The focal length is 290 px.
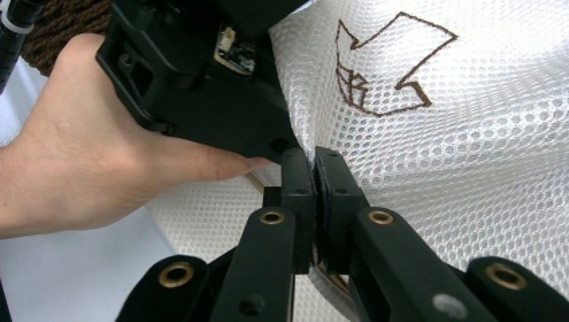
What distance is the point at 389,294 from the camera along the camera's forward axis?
0.056 metres

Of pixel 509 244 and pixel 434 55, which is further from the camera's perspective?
pixel 434 55

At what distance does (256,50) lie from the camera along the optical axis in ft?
0.386

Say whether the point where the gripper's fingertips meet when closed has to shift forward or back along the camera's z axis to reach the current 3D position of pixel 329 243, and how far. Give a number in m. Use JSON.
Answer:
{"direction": "back", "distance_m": 0.030}

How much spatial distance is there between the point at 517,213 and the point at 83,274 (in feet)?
0.906

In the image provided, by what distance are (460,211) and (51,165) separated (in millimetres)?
210

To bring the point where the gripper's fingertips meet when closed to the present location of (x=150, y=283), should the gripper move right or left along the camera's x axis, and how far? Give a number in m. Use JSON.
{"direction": "left", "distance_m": 0.034}

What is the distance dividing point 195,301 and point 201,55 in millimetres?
80

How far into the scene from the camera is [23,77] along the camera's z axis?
0.304m

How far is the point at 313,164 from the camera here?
0.098 m

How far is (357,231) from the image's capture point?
0.072m

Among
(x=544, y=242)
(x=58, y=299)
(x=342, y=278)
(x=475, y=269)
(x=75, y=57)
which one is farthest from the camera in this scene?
(x=58, y=299)

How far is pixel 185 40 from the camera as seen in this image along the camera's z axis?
99mm

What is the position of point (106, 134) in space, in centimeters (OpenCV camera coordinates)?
(-8.0, -1.2, 13.0)

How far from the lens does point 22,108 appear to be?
28.6 centimetres

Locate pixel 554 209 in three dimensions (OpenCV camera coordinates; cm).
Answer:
(14.6, 2.7, 15.6)

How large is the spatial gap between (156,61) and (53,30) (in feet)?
0.580

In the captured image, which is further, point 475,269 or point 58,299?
point 58,299

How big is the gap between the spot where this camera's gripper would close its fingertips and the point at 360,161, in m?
0.055

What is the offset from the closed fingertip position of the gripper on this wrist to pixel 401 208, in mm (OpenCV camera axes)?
(57, 20, 50)

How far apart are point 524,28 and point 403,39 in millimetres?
75

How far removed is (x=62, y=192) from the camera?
0.138 m

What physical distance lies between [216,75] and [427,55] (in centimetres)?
16.3

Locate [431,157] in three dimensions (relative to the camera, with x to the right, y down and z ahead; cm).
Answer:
(7.3, -0.2, 14.3)

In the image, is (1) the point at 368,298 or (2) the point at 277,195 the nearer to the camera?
(1) the point at 368,298

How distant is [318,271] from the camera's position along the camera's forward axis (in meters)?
0.088

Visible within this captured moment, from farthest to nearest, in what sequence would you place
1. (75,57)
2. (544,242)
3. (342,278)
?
(544,242) > (75,57) > (342,278)
